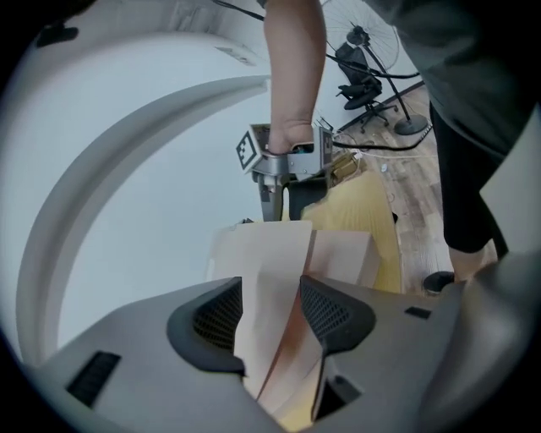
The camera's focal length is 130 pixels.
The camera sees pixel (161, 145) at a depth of 492 mm.
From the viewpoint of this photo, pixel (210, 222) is 577 mm away.
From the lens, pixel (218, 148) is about 696 mm away.
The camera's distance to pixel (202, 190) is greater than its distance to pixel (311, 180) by 358 mm.
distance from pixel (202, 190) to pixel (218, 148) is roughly 307 mm
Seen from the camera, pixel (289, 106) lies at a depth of 153 mm.
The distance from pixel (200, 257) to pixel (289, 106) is 603 mm.
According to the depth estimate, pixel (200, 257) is 509 mm from the camera.
